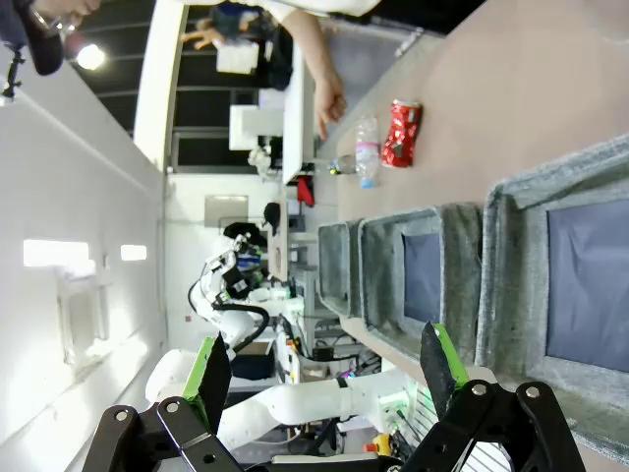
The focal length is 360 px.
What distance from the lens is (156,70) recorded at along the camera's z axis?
4.805 metres

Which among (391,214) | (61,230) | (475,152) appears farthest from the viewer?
(61,230)

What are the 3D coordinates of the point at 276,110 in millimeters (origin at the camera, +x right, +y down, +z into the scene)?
(-452, -1688, 4325)

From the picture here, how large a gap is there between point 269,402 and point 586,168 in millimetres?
863

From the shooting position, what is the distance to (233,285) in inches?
37.84

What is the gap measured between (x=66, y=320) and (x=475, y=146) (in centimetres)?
295.6

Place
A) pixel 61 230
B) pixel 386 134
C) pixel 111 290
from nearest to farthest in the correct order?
pixel 386 134 → pixel 61 230 → pixel 111 290

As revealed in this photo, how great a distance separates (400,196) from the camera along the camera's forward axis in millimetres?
710

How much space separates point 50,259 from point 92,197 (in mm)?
999

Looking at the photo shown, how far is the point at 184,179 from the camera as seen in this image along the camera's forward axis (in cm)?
560.1

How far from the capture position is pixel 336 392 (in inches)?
35.97

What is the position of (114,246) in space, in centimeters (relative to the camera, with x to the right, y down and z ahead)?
(-217.3, 1.7, 355.5)

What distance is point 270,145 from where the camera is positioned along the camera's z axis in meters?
4.662

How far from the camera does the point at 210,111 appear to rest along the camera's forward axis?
553.6cm

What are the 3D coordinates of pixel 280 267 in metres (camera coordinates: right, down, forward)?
(-0.222, 0.161, 2.498)

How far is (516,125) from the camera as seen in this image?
37.7 cm

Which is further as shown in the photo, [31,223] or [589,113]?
[31,223]

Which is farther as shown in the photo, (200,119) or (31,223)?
(200,119)

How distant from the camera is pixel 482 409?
0.086 metres

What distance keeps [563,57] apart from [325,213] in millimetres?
4188

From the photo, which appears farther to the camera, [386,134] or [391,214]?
[386,134]

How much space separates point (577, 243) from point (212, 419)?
0.350m

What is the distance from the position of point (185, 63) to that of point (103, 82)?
4.520 feet
